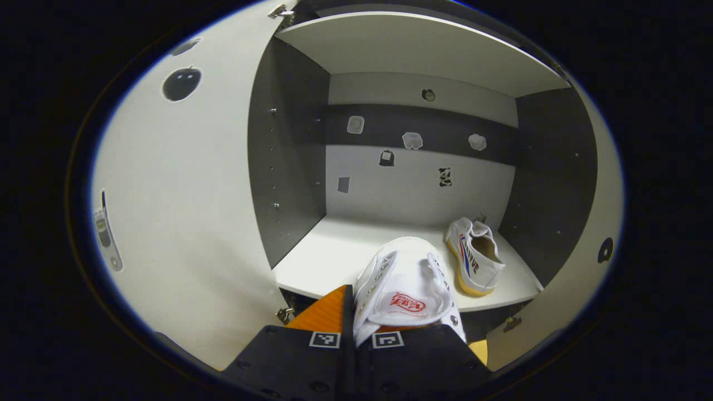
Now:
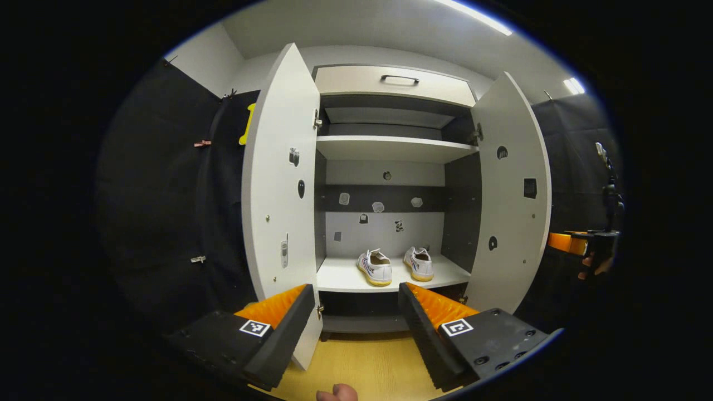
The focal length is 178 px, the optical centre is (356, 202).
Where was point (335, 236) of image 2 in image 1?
[339, 184]
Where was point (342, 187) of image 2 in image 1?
[353, 108]
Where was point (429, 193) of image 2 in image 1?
[497, 132]
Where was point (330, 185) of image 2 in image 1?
[334, 105]
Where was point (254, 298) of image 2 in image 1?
hidden
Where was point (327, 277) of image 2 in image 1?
[304, 261]
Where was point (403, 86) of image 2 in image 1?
out of view
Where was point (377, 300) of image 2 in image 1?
hidden
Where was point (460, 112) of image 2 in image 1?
out of view
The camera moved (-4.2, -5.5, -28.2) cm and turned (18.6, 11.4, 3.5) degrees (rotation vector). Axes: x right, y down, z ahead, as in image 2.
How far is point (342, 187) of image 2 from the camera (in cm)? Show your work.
In image 1: (353, 108)
Lens distortion: too large to triangulate
Estimated depth ~ 70.0 cm
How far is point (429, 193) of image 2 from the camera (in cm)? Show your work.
In image 1: (497, 132)
Lens distortion: too large to triangulate
Estimated depth ~ 69.9 cm
